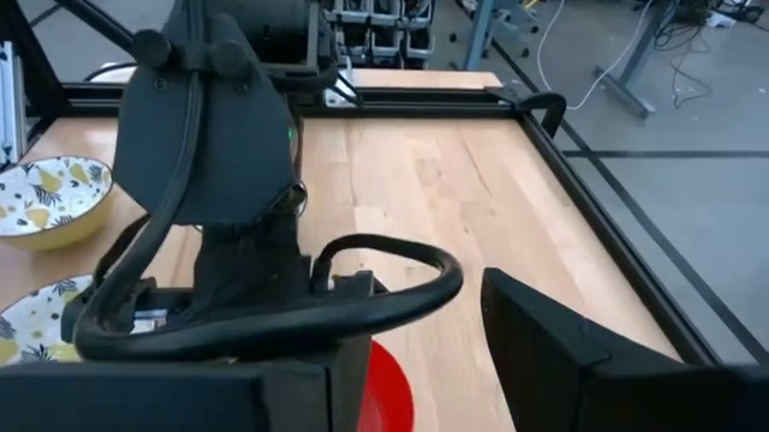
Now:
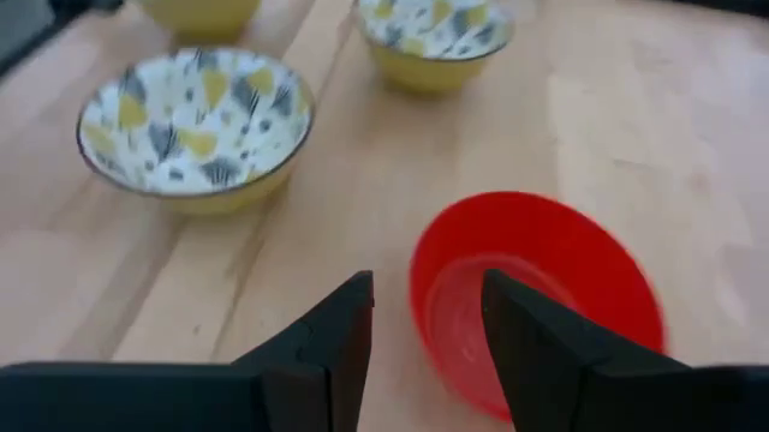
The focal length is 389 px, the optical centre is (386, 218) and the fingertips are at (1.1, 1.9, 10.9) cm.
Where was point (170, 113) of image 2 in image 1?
[39, 336]
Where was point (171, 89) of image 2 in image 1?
[37, 317]
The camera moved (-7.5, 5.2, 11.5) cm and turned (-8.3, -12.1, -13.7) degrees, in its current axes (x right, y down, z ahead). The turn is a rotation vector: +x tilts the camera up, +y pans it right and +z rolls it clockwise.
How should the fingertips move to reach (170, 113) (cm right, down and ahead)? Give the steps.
Same point in image 1: (39, 336)
Lens distortion: small
Without the rotation = (39, 336) rotated by (8.3, 12.1, 13.7) degrees = (160, 202)
Parallax in y = 202 - 113 = 89 px
Pixels from centre = 202 - 218 = -16 px
Depth = (focal length * move down - pixels from centre * move ahead) / parallax = (389 * 5.2 - (-16) * 11.5) / 89 = (2022.8 - (-184)) / 89 = 2206.8 / 89 = 24.8 cm
Right of the camera: about -14.0 cm
Down from the camera: about -6.8 cm
Offset = (right, down, depth) - fingertips = (-14.0, -6.8, 24.8) - (1.1, 1.9, 10.9) = (-15.1, -8.7, 13.9) cm
Between the fingers? no
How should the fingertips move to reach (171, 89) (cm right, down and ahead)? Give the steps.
Same point in image 1: (37, 317)
Lens distortion: small
Without the rotation = (37, 317) rotated by (8.3, 12.1, 13.7) degrees = (161, 186)
Parallax in y = 186 - 89 = 97 px
Pixels from centre = 186 - 218 = -32 px
Depth = (focal length * move down - pixels from centre * move ahead) / parallax = (389 * 5.2 - (-32) * 11.5) / 97 = (2022.8 - (-368)) / 97 = 2390.8 / 97 = 24.6 cm
Right of the camera: about -13.8 cm
Down from the camera: about -8.3 cm
Offset = (right, down, depth) - fingertips = (-13.8, -8.3, 24.6) - (1.1, 1.9, 10.9) = (-14.9, -10.2, 13.7) cm
Between the fingers? no
